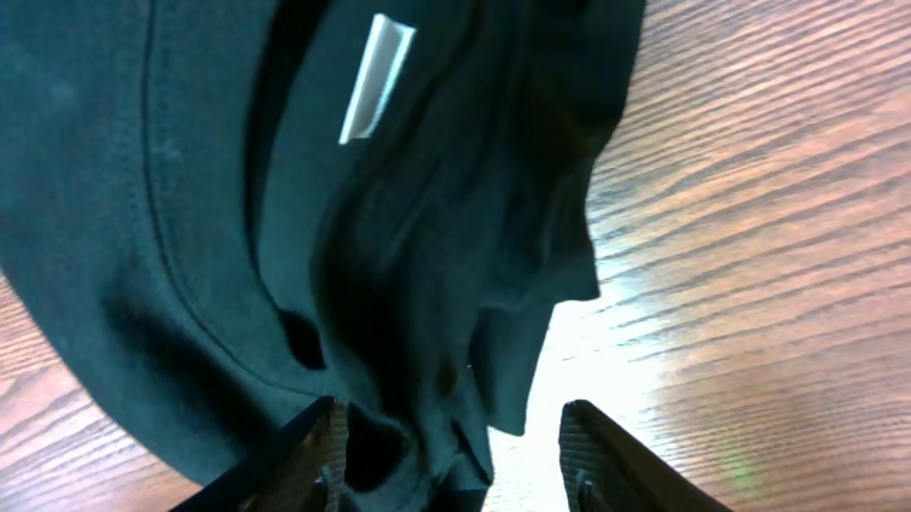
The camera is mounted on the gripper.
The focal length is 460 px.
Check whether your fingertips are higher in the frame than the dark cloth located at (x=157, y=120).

No.

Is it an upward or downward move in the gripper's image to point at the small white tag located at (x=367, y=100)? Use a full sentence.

In the gripper's camera frame, the direction toward the small white tag located at (x=367, y=100) is up.

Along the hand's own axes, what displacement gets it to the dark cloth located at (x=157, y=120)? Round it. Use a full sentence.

The three-part move needed to put the fingertips on the dark cloth located at (x=157, y=120) is 10 cm left, 5 cm up and 9 cm forward.

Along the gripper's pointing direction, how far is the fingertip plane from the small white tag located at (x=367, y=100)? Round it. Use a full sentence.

Along the gripper's pointing direction, the small white tag located at (x=367, y=100) lies ahead of the fingertips by 8 cm.

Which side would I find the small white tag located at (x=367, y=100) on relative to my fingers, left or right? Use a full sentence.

The lateral correction needed for the small white tag located at (x=367, y=100) is to the left.

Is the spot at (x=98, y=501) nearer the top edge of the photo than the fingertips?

No.

